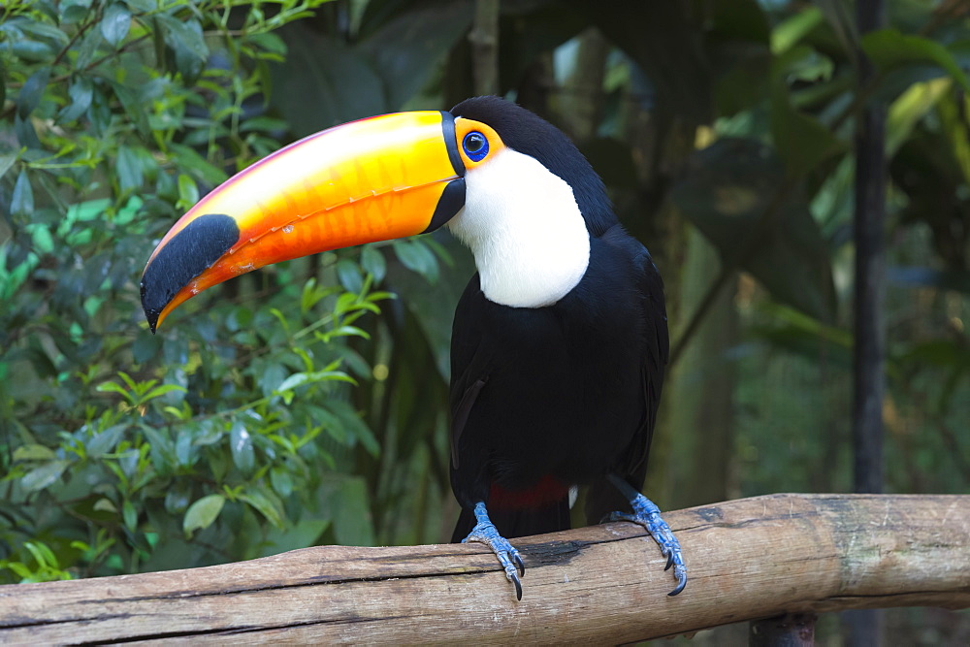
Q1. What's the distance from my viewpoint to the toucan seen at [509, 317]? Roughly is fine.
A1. Looks like 791 millimetres.

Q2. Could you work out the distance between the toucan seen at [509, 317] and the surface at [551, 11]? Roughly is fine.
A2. Looks like 473 millimetres.

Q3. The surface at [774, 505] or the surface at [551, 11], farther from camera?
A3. The surface at [551, 11].

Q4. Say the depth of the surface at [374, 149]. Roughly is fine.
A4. Roughly 769 millimetres.

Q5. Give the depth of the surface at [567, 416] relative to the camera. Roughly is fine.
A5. Somewhere near 814 millimetres.

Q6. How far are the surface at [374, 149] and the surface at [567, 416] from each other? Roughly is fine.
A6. It comes to 189 millimetres.

